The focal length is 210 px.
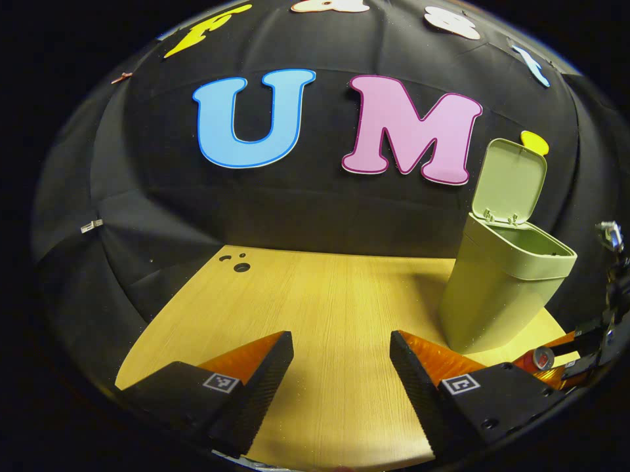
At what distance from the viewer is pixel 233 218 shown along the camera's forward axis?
0.589 m

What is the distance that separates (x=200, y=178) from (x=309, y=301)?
469 millimetres

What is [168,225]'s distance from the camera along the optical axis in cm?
56.9

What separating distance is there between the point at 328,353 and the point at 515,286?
1.142 feet

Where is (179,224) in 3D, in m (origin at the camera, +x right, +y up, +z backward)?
(-0.439, 0.044, -0.574)

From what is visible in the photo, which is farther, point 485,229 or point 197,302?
point 197,302

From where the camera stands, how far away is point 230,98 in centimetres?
36.9

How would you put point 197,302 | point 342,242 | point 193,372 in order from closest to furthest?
point 193,372, point 197,302, point 342,242

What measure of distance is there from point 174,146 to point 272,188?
0.331 metres

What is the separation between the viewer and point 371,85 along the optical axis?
34.2 cm

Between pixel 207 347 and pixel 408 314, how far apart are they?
452 mm

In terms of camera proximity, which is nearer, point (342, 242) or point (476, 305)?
point (476, 305)

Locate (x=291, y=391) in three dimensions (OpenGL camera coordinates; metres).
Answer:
(-0.051, -0.290, -0.256)

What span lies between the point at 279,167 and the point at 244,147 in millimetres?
106

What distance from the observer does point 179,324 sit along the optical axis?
0.369 metres

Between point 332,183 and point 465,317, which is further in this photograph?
point 332,183

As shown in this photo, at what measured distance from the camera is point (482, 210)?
1.051 ft

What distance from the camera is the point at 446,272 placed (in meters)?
0.576

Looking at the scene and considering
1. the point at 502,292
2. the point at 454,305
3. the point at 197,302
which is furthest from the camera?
the point at 197,302

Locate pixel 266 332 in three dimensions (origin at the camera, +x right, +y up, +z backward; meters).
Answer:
(-0.105, -0.225, -0.384)

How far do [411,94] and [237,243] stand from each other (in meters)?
0.693

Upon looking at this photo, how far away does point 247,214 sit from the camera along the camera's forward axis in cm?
58.1

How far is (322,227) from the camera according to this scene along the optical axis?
23.20 inches
